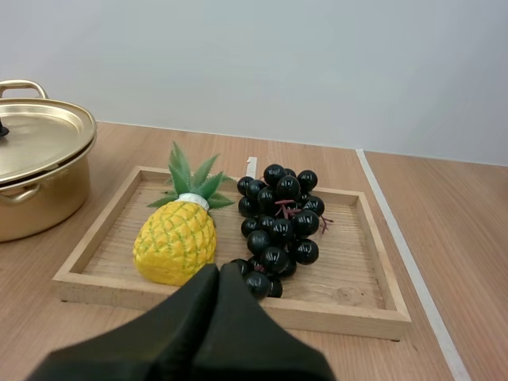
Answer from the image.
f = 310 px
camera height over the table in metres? 0.218
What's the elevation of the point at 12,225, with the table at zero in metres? 0.025
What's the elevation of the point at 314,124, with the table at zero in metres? 0.034
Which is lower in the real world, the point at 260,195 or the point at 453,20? point at 260,195
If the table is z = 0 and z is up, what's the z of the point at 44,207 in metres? 0.033
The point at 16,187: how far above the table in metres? 0.066
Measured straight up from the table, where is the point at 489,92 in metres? 0.108
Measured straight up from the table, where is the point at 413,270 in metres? 0.000
